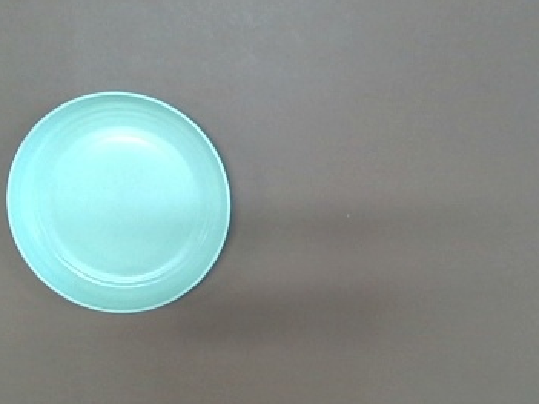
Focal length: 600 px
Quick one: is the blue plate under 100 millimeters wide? No
